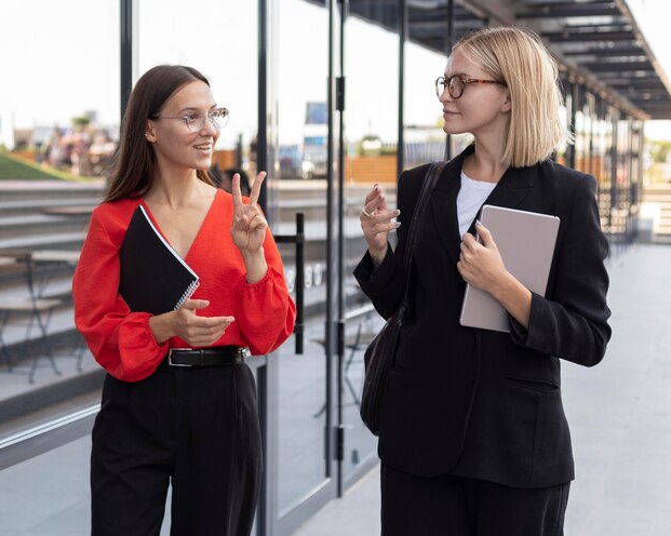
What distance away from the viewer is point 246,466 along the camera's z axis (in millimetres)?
2287

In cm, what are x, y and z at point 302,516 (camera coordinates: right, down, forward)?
(-14, 100, 433)

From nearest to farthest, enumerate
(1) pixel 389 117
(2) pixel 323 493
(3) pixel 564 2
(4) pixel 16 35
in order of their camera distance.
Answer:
(4) pixel 16 35, (2) pixel 323 493, (1) pixel 389 117, (3) pixel 564 2

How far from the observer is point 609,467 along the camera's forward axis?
540 cm

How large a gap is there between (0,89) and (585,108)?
15.2 meters

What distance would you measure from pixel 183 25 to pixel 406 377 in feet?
5.46

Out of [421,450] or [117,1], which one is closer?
[421,450]

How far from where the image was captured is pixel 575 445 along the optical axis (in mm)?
5781

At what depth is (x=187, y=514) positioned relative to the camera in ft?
7.41

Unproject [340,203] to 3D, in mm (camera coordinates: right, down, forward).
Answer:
(24, -284, 4738)

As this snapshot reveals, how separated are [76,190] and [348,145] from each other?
6.35 ft

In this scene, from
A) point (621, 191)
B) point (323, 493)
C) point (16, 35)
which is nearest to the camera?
point (16, 35)

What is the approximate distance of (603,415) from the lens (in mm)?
6530

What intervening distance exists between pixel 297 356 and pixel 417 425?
7.00 feet

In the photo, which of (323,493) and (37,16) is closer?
(37,16)

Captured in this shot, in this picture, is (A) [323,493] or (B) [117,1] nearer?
(B) [117,1]

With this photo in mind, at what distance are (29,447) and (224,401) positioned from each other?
603 millimetres

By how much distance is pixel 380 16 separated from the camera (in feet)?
17.4

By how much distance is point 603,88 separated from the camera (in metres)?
17.3

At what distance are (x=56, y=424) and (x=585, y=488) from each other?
3.05 metres

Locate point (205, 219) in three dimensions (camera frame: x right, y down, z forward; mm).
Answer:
(-277, -103, 2289)

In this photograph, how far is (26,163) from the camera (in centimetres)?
302

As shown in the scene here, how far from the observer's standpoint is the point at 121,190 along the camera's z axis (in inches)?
89.7
